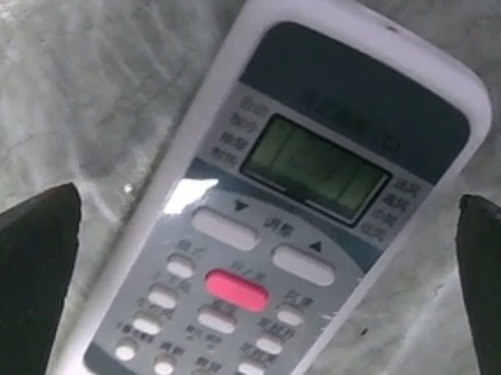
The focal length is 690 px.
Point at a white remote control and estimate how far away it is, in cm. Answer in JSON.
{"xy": [328, 123], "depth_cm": 13.3}
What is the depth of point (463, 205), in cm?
15.2
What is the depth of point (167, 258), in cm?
14.9
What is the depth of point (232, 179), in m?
0.139
